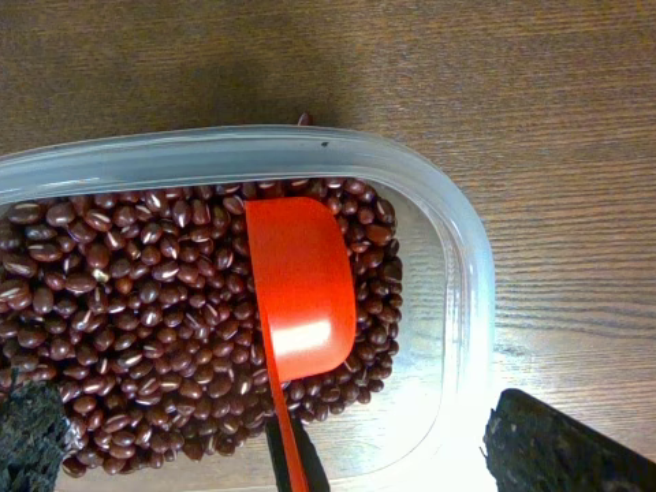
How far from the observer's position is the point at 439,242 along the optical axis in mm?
120

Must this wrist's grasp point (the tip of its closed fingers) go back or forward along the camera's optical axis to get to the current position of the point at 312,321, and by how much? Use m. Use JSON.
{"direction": "forward", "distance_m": 0.033}

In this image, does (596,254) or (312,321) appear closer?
(312,321)

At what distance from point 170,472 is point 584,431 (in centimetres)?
20.4

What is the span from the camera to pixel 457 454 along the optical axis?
0.23 meters

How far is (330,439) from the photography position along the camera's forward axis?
0.723 feet

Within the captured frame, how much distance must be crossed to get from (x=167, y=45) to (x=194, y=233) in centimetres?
7.8

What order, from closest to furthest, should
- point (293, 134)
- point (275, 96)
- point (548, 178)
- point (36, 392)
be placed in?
1. point (36, 392)
2. point (293, 134)
3. point (275, 96)
4. point (548, 178)

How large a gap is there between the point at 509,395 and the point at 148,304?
3.97 inches

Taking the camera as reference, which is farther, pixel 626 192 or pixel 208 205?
pixel 626 192

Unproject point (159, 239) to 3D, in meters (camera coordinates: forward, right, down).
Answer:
(0.129, -0.051, -0.002)

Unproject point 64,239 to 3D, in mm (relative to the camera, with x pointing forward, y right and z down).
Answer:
(118, -74, -2)

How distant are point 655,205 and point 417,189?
0.472ft

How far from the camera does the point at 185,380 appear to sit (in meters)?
0.14

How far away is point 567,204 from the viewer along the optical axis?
19.5 centimetres

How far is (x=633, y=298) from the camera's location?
211 millimetres

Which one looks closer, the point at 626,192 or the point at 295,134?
the point at 295,134

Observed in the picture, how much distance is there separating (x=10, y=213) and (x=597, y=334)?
0.24 m

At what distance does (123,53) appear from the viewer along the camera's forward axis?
15.8cm

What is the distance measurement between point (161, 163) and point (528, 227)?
15.4 centimetres

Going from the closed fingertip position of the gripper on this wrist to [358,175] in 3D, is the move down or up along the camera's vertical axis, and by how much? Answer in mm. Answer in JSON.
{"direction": "up", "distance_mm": 52}

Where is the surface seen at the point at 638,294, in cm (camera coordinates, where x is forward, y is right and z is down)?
(21.1, 13.7, 2.2)

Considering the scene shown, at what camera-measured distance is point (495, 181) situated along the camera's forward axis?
0.19m

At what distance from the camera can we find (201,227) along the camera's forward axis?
0.13 meters

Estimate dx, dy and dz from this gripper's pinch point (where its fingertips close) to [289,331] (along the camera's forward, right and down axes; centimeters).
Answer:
(3.0, -0.1, -1.1)

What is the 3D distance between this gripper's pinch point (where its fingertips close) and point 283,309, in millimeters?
35

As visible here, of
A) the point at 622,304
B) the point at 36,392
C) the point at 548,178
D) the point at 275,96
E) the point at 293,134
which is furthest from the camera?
the point at 622,304
